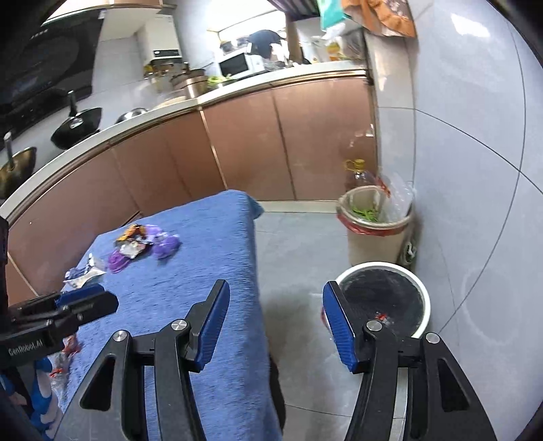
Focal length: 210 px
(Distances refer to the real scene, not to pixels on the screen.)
The estimated distance from the point at (216, 71) to the point at (358, 337) is 186.4 cm.
The real-world distance between the point at (295, 219) and the point at (391, 97) is approximately 82.5 cm.
Taking depth into account, the point at (122, 282) and the point at (278, 319) are 55.0 cm apart.
From the viewpoint of this photo, the point at (278, 319) is 72.0 cm away.
Looking through the camera, the point at (216, 71) is about 127.2 cm away.
The point at (268, 340) and the point at (358, 337) differ in depth, and the closer of them is the point at (358, 337).
The camera is separated from the point at (122, 282) by 32.7 cm.
